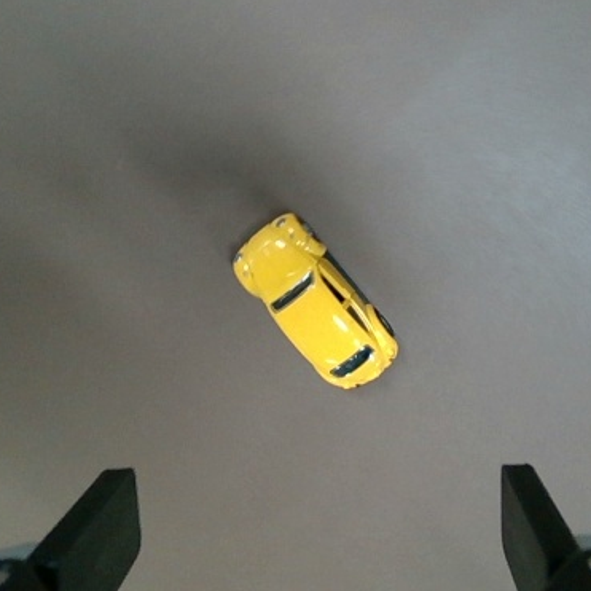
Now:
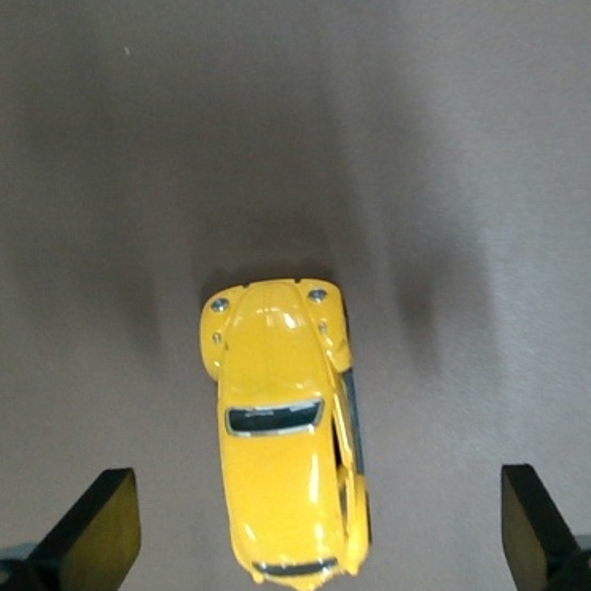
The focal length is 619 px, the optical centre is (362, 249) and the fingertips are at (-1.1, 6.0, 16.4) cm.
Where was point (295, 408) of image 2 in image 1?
[300, 282]
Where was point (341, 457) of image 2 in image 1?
[342, 295]
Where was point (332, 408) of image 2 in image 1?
[319, 271]
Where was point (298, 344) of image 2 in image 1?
[287, 253]
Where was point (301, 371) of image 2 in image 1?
[295, 264]
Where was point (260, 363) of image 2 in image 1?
[273, 272]
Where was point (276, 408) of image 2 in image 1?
[292, 288]
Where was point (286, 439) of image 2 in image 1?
[303, 298]
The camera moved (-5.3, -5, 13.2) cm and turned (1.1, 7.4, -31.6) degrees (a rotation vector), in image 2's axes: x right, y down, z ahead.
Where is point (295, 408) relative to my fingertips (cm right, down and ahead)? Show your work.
Match in image 1: (300, 282)
Lens distortion: small
Corrected for the turn = (300, 282) rotated by (-1.1, -7.4, 31.6) degrees = (210, 234)
Shift in y = 234 - 408 = -174 px
Pixels from centre = 234 - 249 = -15 px
Depth = (focal length × move down - pixels from centre × move ahead) / shift = (619 × (-5) - (-15) × 13.2) / (-174) = (-3095 - (-198)) / (-174) = -2897 / (-174) = 16.6 cm
Right of the camera = (x - centre x) × depth / focal length = (295 - 362) × 16.6 / 619 = -1.8 cm
Down from the camera = (y - centre y) × depth / focal length = (408 - 249) × 16.6 / 619 = 4.3 cm
From the fingertips = (right, down, depth) - fingertips = (-1.8, 4.3, 16.6) - (-1.1, 6.0, 16.4) = (-0.7, -1.7, 0.2) cm
Between the fingers? maybe
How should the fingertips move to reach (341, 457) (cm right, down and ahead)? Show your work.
Match in image 1: (342, 295)
Lens distortion: small
Corrected for the turn = (342, 295) rotated by (-1.1, -7.4, 31.6) degrees = (240, 268)
Shift in y = 268 - 457 = -189 px
Pixels from centre = 268 - 249 = 19 px
Depth = (focal length × move down - pixels from centre × move ahead) / shift = (619 × (-5) - 19 × 13.2) / (-189) = (-3095 - 250.8) / (-189) = -3345.8 / (-189) = 17.7 cm
Right of the camera = (x - centre x) × depth / focal length = (341 - 362) × 17.7 / 619 = -0.6 cm
Down from the camera = (y - centre y) × depth / focal length = (457 - 249) × 17.7 / 619 = 5.9 cm
From the fingertips = (right, down, depth) - fingertips = (-0.6, 5.9, 17.7) - (-1.1, 6.0, 16.4) = (0.5, -0.1, 1.3) cm
Between the fingers? maybe
